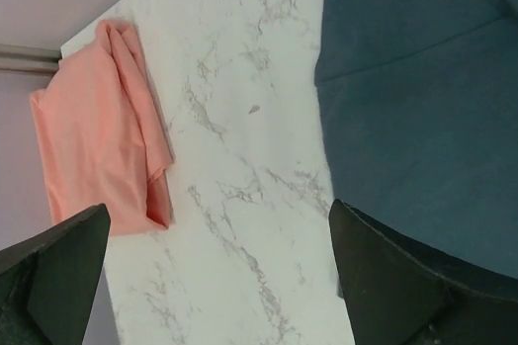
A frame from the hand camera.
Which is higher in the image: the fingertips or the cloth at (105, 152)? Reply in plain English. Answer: In the image, the cloth at (105, 152) appears higher than the fingertips.
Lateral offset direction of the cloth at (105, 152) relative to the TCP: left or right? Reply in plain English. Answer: Left!
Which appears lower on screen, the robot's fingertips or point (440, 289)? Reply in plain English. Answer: In the picture, point (440, 289) appears lower than the robot's fingertips.
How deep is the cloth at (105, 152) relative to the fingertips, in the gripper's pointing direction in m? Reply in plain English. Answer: 0.215m ahead.
